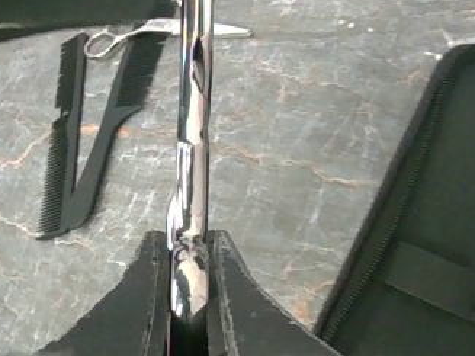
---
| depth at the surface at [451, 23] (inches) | 13.5 |
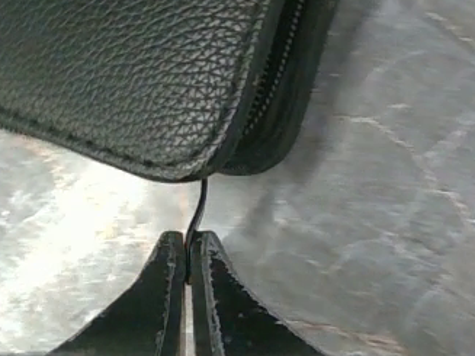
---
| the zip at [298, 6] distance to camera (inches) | 5.7 |
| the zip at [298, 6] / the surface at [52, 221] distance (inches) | 3.6 |
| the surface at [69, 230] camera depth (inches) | 7.0 |
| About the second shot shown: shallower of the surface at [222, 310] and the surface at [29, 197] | surface at [222, 310] |
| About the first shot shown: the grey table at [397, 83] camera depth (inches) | 13.4 |
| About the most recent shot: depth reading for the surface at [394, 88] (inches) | 6.3 |
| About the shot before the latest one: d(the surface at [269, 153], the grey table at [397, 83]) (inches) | 3.1 |
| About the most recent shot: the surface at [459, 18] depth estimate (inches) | 6.2 |
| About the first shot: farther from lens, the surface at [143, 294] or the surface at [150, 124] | surface at [150, 124] |
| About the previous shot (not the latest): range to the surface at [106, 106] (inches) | 17.8 |
